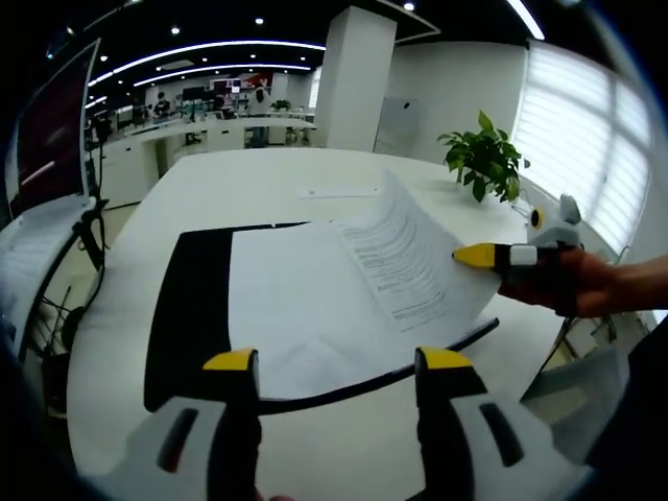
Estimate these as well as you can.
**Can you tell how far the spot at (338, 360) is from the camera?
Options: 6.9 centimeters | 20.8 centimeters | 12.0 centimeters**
20.8 centimeters

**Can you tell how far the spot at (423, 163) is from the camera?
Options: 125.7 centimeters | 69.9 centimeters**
125.7 centimeters

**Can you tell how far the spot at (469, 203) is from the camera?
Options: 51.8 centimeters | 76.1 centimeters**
76.1 centimeters

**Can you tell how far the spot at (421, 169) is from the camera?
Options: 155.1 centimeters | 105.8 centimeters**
105.8 centimeters

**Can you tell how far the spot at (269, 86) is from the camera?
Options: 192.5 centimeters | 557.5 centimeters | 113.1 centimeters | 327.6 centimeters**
557.5 centimeters

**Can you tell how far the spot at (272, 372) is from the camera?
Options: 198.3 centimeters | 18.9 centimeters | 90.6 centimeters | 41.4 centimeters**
18.9 centimeters

